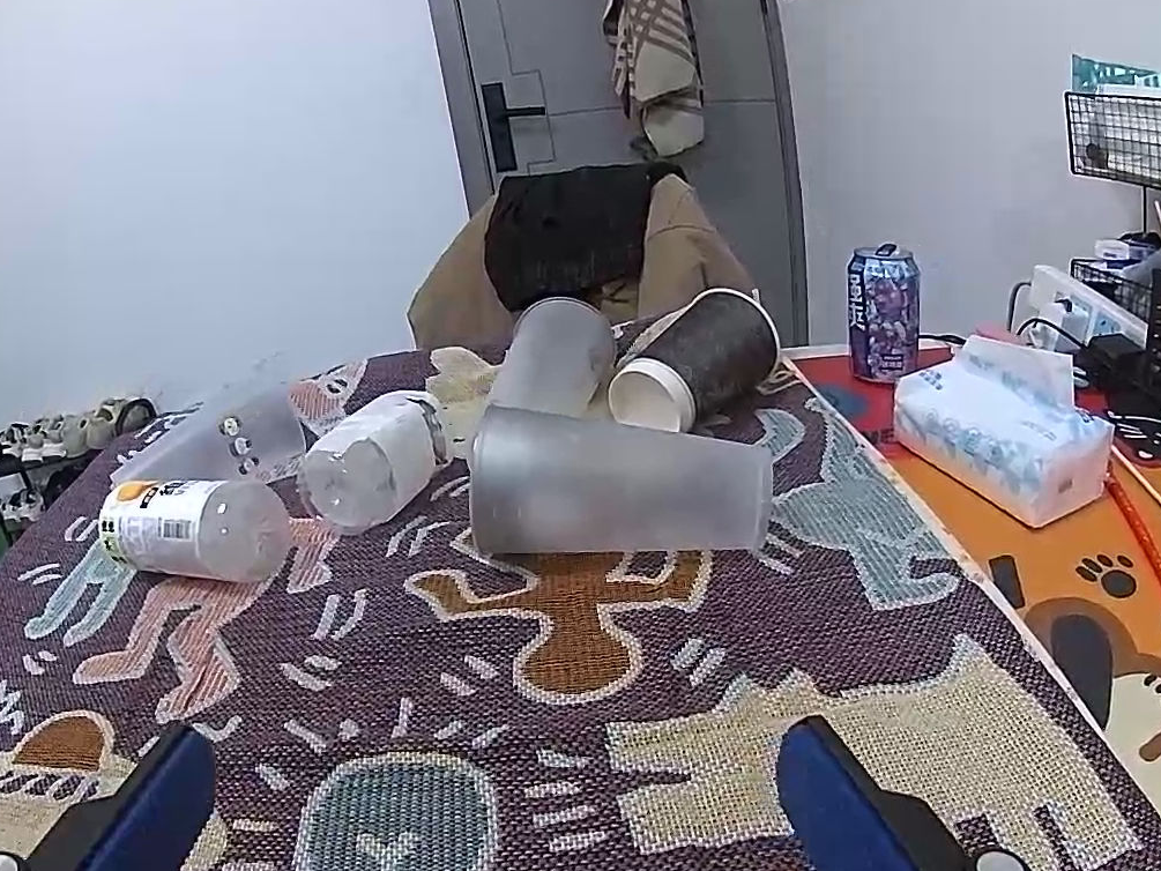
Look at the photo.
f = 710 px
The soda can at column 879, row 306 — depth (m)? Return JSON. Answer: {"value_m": 0.505}
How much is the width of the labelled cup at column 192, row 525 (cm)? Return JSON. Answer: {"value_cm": 6.1}
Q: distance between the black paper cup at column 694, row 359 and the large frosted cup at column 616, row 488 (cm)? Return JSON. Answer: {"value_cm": 17.3}
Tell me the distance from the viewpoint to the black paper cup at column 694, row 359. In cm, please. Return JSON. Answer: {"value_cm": 47.8}
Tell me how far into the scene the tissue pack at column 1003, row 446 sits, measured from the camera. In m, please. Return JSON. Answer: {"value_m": 0.339}
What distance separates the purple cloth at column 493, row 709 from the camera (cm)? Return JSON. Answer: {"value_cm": 30.1}
